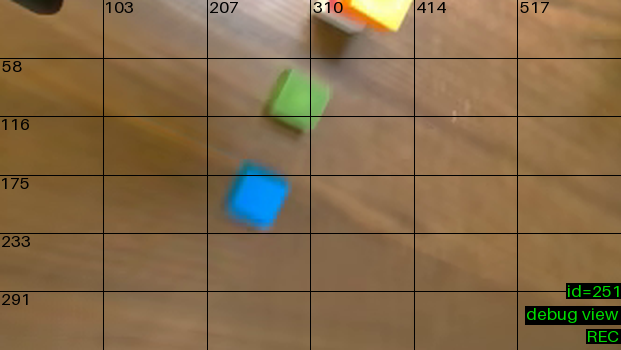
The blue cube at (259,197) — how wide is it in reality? 3.2 cm
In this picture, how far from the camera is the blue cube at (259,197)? 35.4 cm
